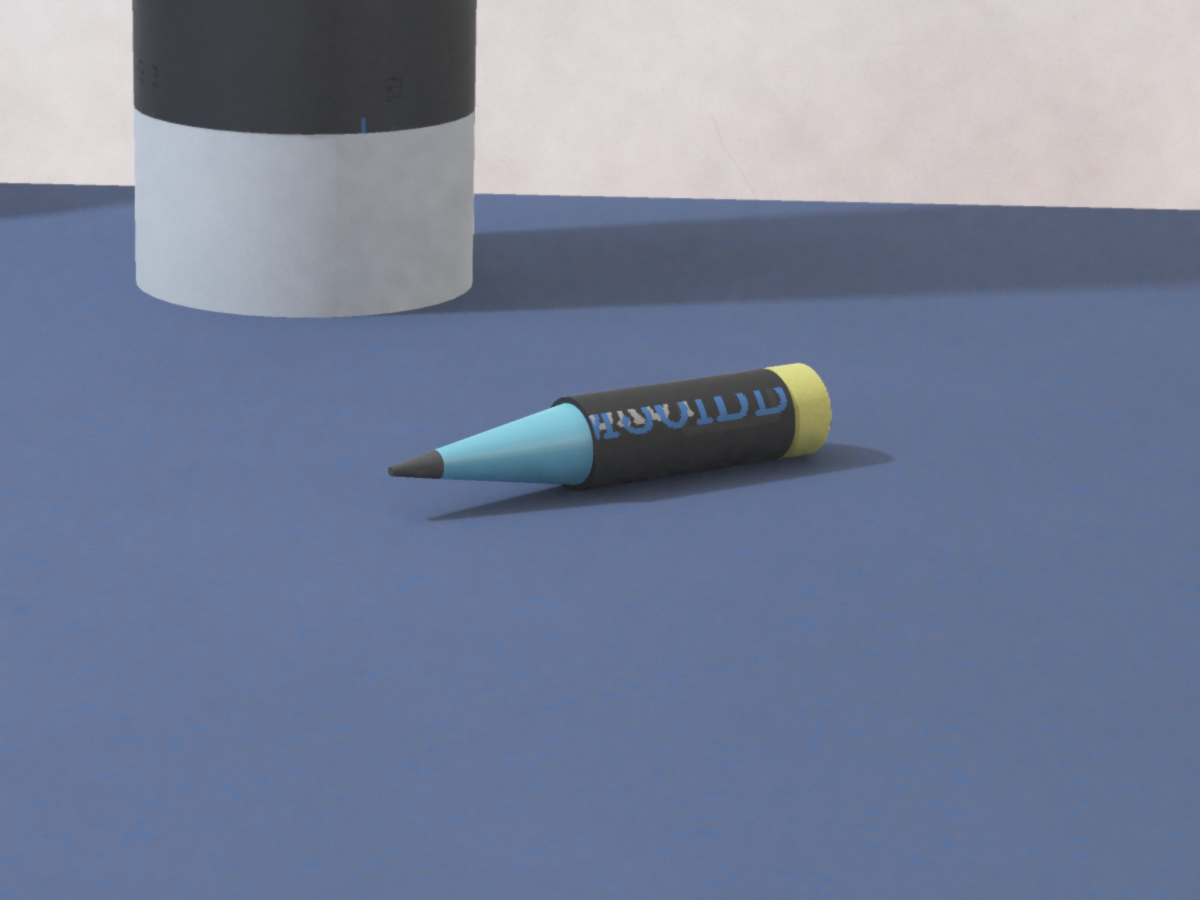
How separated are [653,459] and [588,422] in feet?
0.05

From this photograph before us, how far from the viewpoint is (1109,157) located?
1.08 meters

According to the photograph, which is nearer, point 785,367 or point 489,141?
point 785,367

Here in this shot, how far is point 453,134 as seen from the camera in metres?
0.77

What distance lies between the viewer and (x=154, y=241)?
2.529 ft

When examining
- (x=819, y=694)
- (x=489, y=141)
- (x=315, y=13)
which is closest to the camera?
(x=819, y=694)

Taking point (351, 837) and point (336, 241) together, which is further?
point (336, 241)

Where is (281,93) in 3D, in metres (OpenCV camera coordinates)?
(-0.068, -0.076, 0.746)

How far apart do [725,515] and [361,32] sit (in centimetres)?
17.7

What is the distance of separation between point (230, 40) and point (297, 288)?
0.181 ft

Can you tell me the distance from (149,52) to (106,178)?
32.7 centimetres

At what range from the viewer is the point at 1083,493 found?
637 mm

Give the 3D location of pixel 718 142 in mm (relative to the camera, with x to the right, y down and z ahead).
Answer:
(36, -95, 1080)

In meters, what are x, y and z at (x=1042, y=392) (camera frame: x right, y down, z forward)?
(0.089, -0.012, 0.709)

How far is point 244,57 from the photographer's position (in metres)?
0.74

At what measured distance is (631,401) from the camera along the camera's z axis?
24.79 inches

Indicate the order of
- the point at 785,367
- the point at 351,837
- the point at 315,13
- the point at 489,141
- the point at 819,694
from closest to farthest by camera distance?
the point at 351,837 → the point at 819,694 → the point at 785,367 → the point at 315,13 → the point at 489,141

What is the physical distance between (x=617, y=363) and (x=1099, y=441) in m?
0.11

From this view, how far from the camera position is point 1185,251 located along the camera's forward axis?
33.38 inches

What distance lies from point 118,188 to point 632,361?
21.6 centimetres

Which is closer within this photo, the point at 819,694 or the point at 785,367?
the point at 819,694

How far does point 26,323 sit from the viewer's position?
748 mm

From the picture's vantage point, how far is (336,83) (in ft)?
2.45
